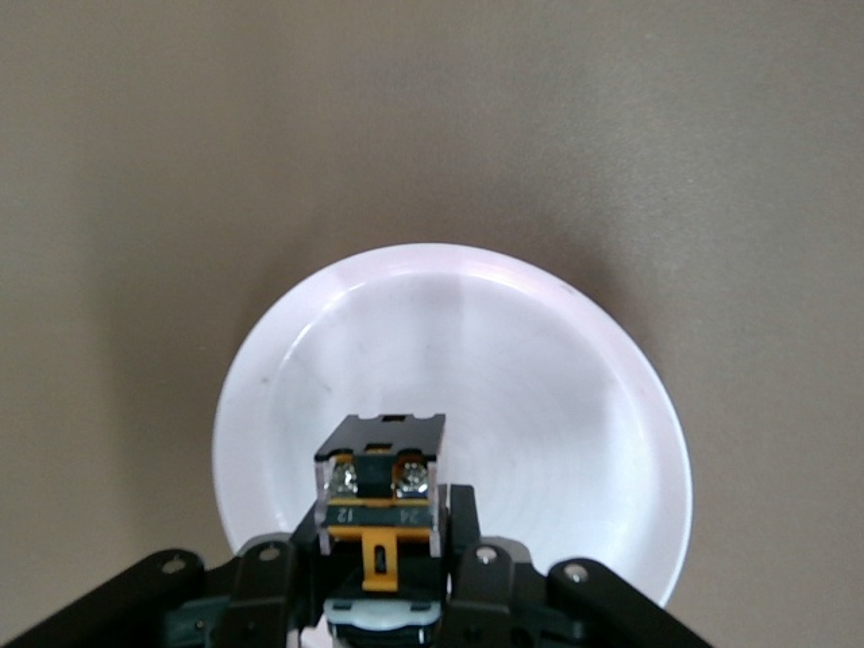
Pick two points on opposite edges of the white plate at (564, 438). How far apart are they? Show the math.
Actual size ≈ 17.4 cm
Edges: (225, 382), (683, 440)
Apparent size = sqrt((683 - 225)^2 + (440 - 382)^2) = 462 px
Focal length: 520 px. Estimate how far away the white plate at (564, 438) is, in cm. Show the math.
Depth = focal length * actual size / apparent size = 520 * 17.4 / 462 = 19.6 cm
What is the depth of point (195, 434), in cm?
23.9
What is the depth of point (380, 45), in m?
0.197
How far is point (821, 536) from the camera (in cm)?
18.5
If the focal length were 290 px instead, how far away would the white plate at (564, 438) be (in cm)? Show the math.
Depth = focal length * actual size / apparent size = 290 * 17.4 / 462 = 10.9 cm
